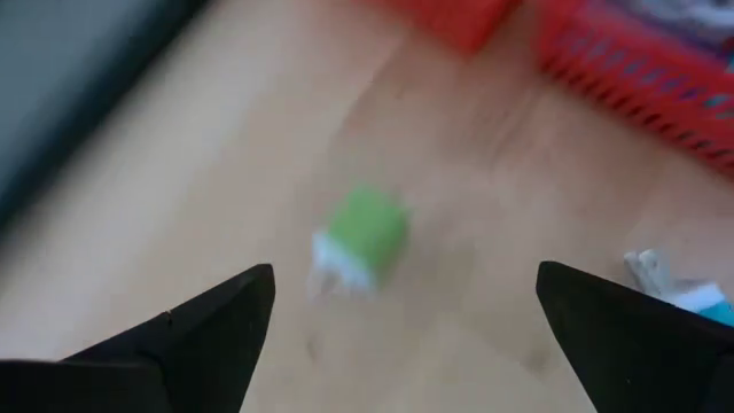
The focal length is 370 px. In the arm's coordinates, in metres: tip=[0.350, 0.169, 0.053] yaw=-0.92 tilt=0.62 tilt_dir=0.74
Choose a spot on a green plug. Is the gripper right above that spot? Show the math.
Green plug: at (365, 234)
Going straight down, the gripper lands at: (401, 289)
Offset right in the image ≈ -0.017 m
Offset up in the image ≈ 0.024 m
Image right, in the arm's axes = (cos(yaw), sin(yaw)) = (cos(-0.92), sin(-0.92)) = (0.606, -0.796)
Image up, in the arm's axes = (-sin(yaw), cos(yaw)) = (0.796, 0.606)
Move = offset right × image right + offset up × image up = -0.017 × (0.606, -0.796) + 0.024 × (0.796, 0.606) = (0.009, 0.028) m
Goal = tip + move = (0.350, 0.169) + (0.009, 0.028) = (0.359, 0.197) m
Length of the move = √(0.009² + 0.028²) = 0.029 m
Lined up (within 0.02 m)? 0.029 ≥ 0.02, so no
